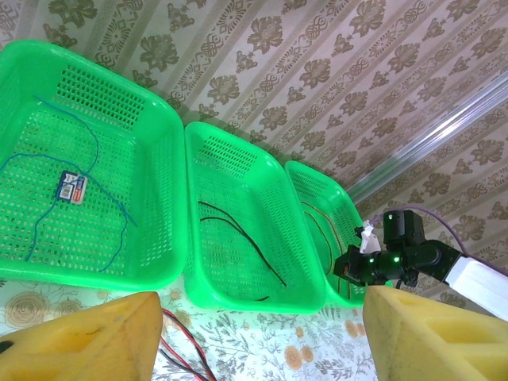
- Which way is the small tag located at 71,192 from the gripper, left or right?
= left
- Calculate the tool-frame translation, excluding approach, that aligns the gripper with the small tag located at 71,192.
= left 27.1 cm and down 12.4 cm
